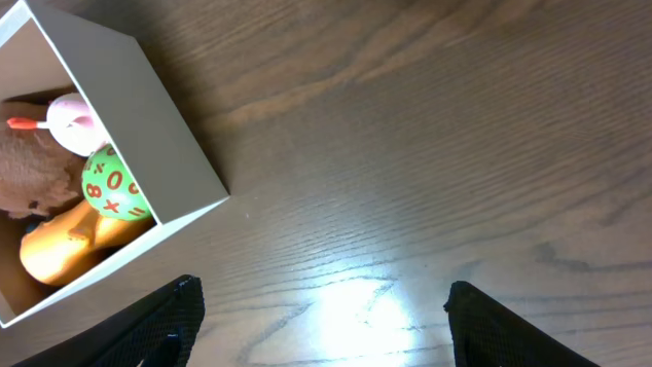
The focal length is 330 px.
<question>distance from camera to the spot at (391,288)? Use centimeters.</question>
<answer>approx. 31 cm</answer>
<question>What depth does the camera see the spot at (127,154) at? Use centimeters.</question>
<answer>approx. 23 cm</answer>
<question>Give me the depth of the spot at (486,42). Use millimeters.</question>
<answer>approx. 264 mm</answer>
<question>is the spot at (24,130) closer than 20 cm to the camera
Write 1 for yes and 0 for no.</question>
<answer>0</answer>
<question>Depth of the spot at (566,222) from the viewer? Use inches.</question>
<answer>approx. 11 in</answer>
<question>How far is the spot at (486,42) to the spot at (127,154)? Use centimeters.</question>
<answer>approx. 29 cm</answer>
